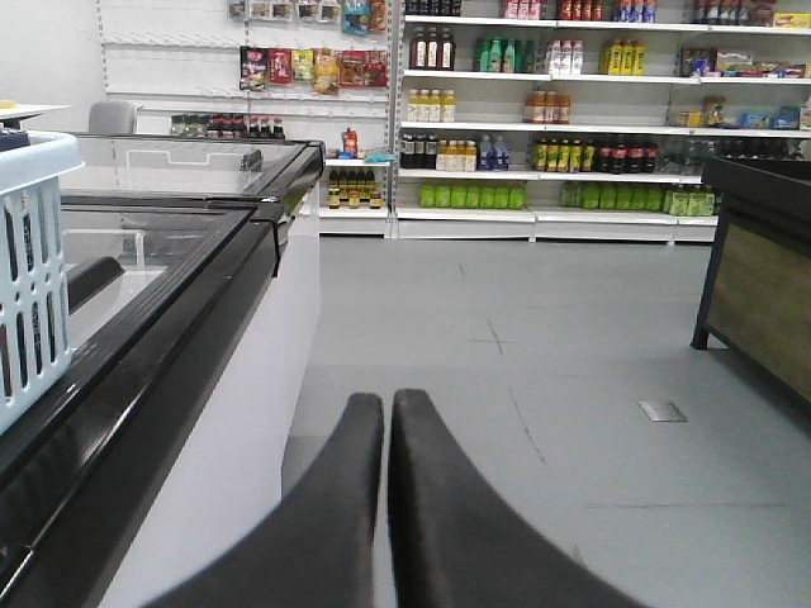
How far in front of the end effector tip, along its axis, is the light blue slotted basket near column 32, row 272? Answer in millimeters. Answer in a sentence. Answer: The light blue slotted basket near column 32, row 272 lies ahead of the gripper tips, along the gripper axis, by 237 mm.
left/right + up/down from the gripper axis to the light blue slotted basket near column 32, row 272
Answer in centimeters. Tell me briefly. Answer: Move the gripper 20.0 cm left and 5.8 cm down.
